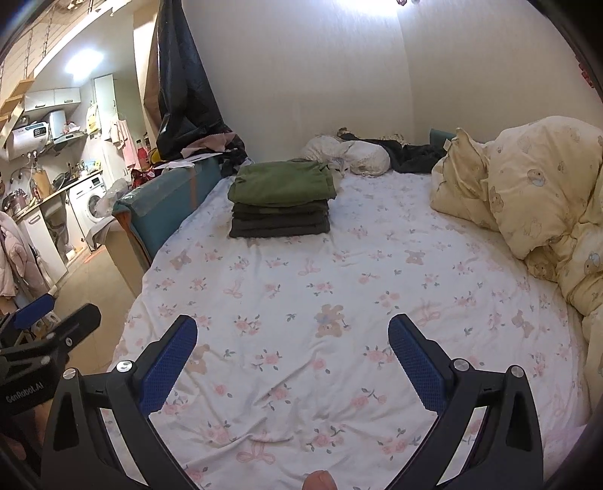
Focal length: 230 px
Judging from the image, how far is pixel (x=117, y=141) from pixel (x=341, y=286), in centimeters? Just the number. 311.3
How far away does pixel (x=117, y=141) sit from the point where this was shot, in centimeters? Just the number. 202.7
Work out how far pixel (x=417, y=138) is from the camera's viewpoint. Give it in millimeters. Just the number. 1511
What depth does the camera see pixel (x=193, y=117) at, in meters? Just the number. 1.137
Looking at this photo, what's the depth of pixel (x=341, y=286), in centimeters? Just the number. 45.8
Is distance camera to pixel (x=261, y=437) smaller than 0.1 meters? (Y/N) N
